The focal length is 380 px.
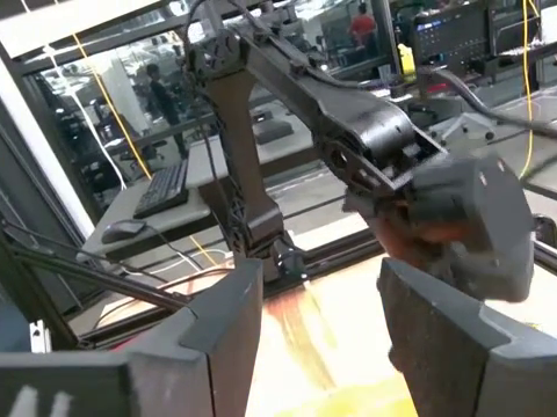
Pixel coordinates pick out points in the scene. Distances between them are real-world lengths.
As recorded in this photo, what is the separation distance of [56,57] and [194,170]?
2.859 meters

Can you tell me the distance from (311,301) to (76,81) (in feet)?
11.264

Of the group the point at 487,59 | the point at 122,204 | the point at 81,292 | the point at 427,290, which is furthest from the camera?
the point at 81,292

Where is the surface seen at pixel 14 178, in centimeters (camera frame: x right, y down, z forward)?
(-186.2, -20.9, 269.0)

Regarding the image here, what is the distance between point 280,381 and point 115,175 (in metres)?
3.453

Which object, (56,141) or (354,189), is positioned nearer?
(354,189)

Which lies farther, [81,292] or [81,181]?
[81,181]

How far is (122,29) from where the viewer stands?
320.6 cm

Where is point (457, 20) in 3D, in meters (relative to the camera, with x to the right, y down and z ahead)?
(1.005, -1.056, 2.055)

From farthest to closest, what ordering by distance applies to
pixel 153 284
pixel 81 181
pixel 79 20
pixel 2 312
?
pixel 81 181
pixel 79 20
pixel 2 312
pixel 153 284

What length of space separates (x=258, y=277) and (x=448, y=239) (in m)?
0.209

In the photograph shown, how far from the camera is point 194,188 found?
95.5 cm

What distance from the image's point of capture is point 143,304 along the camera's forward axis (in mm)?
731

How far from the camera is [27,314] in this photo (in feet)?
1.906

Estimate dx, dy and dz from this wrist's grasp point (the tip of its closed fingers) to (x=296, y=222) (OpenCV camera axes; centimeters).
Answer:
(12.6, 9.2, 274.8)

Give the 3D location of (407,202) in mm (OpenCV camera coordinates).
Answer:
(97, -5, 279)

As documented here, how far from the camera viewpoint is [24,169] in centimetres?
278.1

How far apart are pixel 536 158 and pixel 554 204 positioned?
2.414 ft

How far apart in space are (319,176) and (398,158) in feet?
10.927

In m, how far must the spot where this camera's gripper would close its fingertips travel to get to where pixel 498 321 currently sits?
0.050

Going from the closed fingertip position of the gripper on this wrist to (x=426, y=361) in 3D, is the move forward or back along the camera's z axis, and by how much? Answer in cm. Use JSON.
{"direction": "back", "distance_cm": 3.2}

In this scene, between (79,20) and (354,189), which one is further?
(79,20)

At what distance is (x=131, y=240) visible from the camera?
933 mm

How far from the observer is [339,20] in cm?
346.7

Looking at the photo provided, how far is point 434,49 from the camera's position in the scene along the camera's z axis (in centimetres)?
208.3

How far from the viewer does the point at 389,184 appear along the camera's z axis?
0.284m

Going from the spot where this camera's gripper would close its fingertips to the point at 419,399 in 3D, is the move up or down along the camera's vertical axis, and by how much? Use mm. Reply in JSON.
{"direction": "down", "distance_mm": 23}
